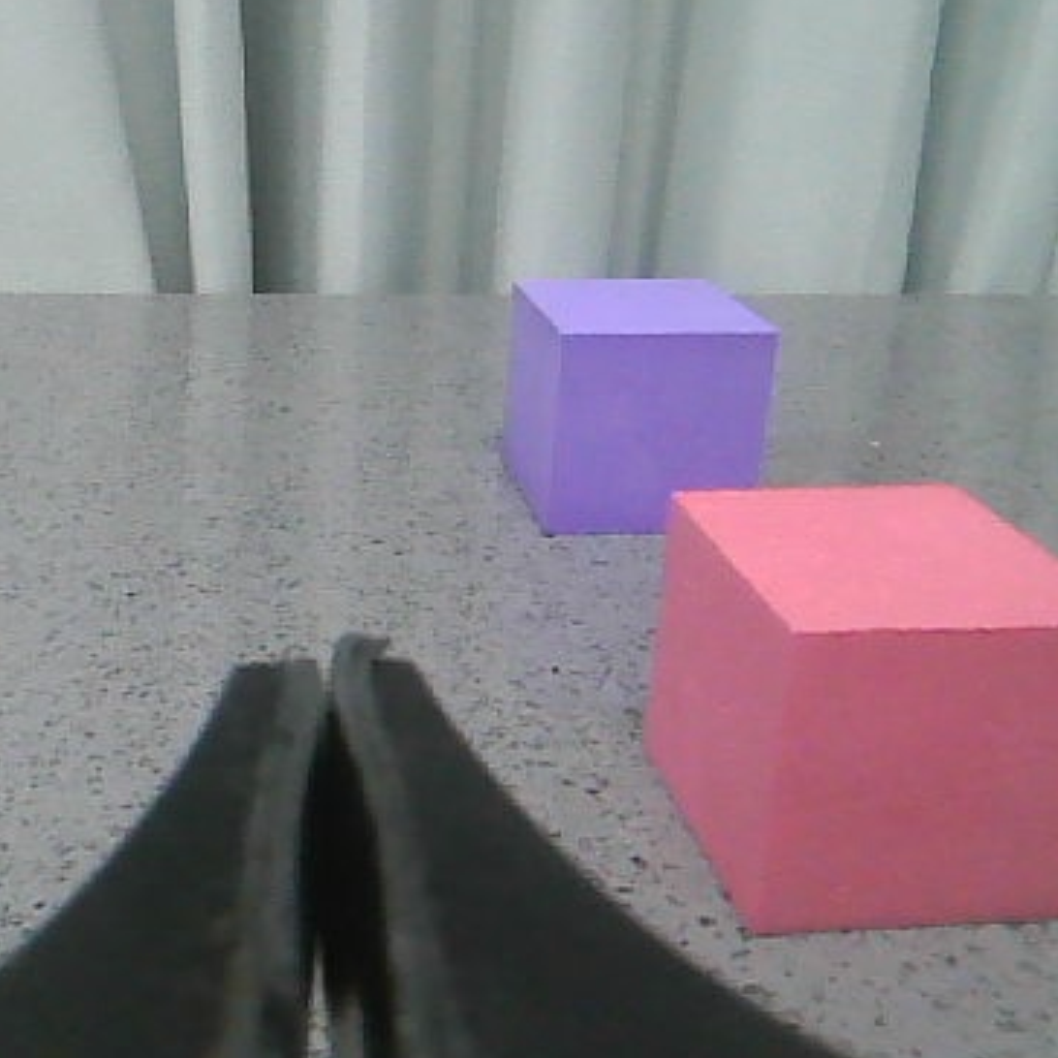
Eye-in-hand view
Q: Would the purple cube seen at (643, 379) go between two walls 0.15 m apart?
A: Yes.
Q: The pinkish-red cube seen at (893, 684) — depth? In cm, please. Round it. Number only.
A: 23
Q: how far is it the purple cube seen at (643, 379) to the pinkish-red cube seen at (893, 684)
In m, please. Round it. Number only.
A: 0.17
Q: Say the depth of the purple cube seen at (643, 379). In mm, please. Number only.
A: 391
